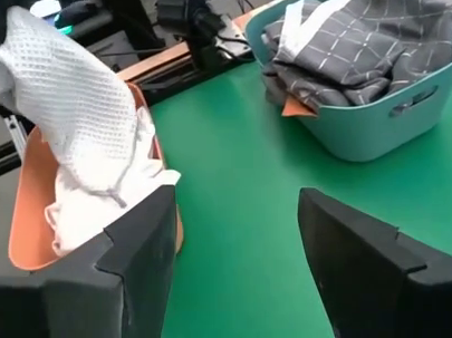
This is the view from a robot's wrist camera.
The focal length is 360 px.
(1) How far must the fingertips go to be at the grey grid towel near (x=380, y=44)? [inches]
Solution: 15.8
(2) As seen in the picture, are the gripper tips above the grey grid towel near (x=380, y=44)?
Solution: no
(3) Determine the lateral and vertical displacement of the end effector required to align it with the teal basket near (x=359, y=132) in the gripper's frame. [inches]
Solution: right 6.6; down 3.2
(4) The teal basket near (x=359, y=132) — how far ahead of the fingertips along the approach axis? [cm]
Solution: 29.7
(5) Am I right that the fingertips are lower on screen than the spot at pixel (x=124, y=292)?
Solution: no
